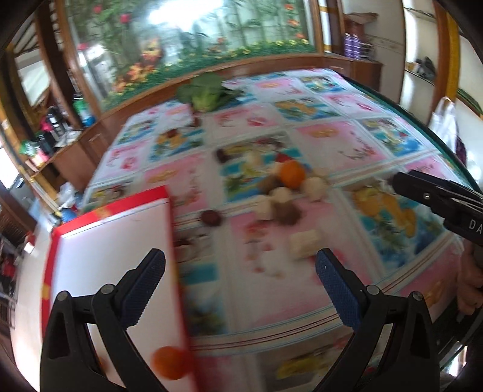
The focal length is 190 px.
A string stretched from the point at (372,165) to the pale block located at (305,242) would measure 18.0 cm.
A string stretched from the point at (315,168) to the point at (211,84) would measure 32.9 cm.
A string stretched from the point at (85,255) to the point at (379,229) would measure 40.1 cm.
A string stretched from the point at (315,335) to the point at (248,336) would measure 5.9 cm.
The depth of the point at (372,165) is 22.4 cm.
Measured from the camera, the pale block located at (305,242) is 15.5 cm away.
The estimated depth of the point at (85,255) from the camera is 20.1 cm.
